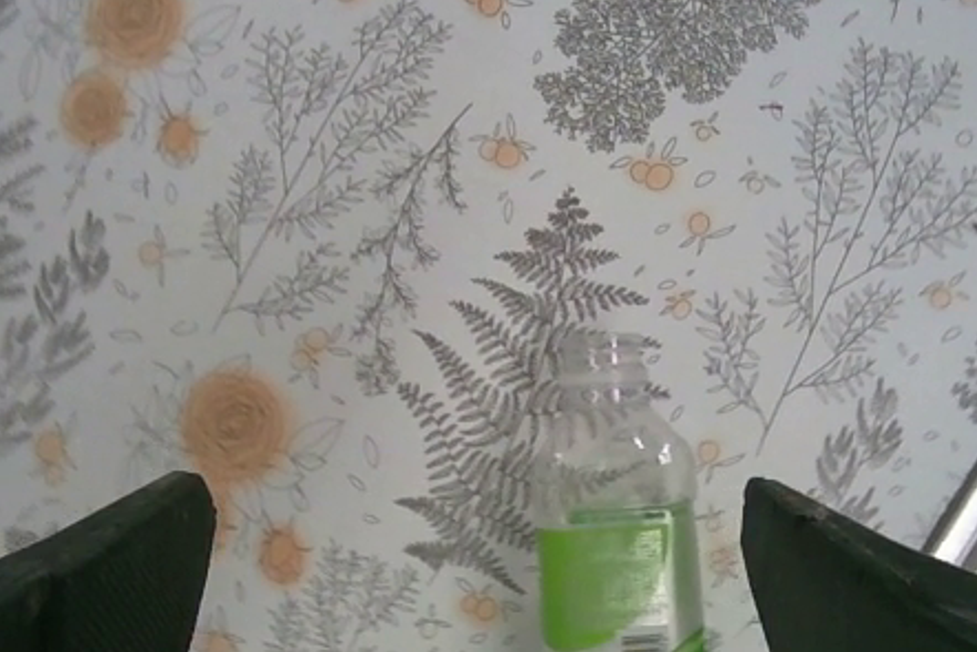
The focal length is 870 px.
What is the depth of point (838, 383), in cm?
33.5
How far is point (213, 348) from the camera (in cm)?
35.1
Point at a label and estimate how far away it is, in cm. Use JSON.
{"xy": [622, 608], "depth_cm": 28.1}
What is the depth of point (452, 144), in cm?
34.5
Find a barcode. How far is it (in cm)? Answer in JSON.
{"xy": [642, 648], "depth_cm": 28.1}
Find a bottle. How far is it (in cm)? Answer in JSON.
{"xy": [613, 482], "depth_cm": 33.8}
